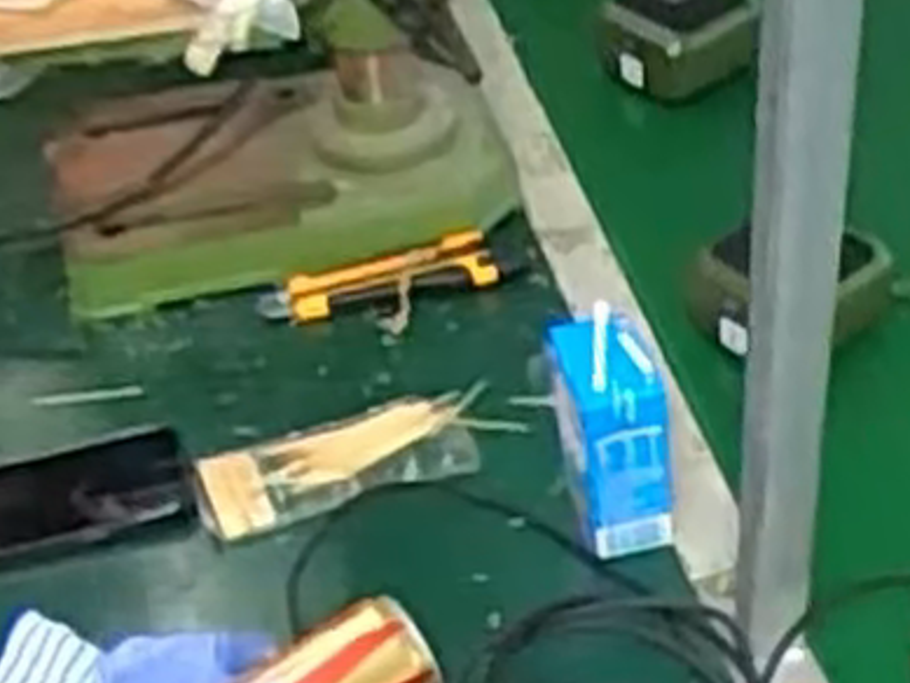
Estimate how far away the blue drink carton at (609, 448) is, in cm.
88.1
